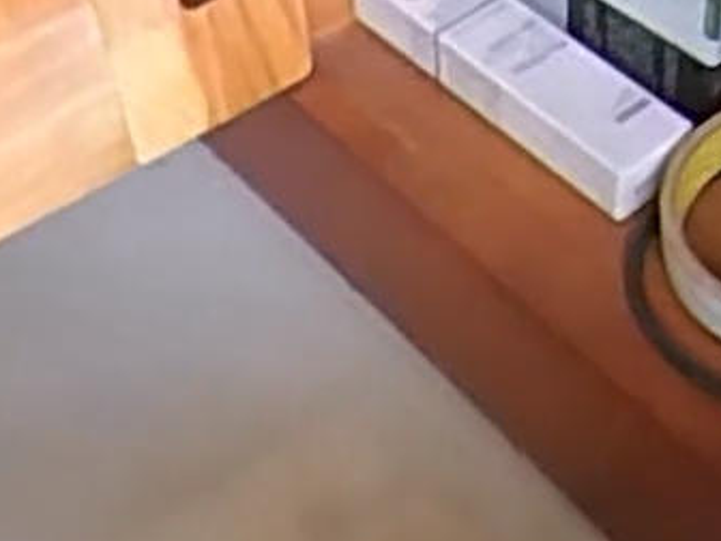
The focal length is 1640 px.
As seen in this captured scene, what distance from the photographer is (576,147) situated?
0.471 m

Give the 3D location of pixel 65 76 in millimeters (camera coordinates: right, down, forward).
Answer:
(-81, -54, 462)

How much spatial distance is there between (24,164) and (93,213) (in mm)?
91

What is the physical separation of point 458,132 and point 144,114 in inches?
3.72

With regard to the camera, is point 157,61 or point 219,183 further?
point 219,183

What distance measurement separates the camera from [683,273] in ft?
1.443

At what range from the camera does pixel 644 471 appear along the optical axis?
1.503ft

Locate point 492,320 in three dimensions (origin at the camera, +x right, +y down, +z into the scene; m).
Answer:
(0.040, 0.015, 0.493)

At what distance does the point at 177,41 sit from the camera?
476mm

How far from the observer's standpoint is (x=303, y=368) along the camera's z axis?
22.11 inches

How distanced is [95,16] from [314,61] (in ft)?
0.306

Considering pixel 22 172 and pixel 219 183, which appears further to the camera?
pixel 219 183

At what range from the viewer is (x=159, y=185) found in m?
0.581

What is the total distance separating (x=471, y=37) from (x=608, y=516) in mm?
152

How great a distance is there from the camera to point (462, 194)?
0.493 metres

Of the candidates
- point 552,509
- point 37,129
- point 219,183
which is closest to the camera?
point 37,129

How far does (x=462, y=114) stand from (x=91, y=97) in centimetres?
11.3

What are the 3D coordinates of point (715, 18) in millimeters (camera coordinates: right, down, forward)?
(99, -70, 449)

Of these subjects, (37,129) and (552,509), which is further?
(552,509)

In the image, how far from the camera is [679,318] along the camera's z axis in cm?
44.2

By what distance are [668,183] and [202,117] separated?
144 millimetres

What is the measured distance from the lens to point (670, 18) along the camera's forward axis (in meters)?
0.460

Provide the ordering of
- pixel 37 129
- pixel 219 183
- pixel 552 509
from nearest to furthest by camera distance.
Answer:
pixel 37 129, pixel 552 509, pixel 219 183
